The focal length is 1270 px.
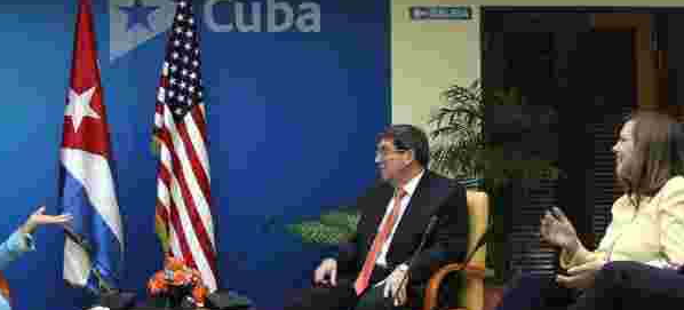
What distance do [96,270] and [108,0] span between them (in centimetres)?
166

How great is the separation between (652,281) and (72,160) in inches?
175

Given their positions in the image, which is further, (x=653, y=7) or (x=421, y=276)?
(x=653, y=7)

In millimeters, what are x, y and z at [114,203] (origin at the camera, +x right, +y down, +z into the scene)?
(-1279, 272, 7202)

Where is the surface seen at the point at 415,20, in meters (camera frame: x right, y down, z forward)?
(0.46, -0.84, 7.88)

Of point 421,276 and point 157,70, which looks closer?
point 421,276

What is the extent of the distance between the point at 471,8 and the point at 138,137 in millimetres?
2194

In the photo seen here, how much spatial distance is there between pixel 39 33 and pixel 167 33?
75cm

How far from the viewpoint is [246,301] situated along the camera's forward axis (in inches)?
203

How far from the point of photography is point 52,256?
24.9 ft

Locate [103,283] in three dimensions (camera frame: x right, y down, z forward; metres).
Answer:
(-1.32, 0.71, 7.08)

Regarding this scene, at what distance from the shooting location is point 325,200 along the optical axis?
25.5 ft

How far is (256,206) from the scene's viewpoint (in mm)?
7752

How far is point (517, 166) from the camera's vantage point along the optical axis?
7161 millimetres

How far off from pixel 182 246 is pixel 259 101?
42.8 inches

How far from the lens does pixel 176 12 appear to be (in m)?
7.39

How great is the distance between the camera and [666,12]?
8027 millimetres

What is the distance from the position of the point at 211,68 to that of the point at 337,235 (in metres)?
1.38

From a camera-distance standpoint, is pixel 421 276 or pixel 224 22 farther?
pixel 224 22

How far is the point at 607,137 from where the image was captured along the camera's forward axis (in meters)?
7.97

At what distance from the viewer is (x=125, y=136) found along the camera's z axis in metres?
7.65
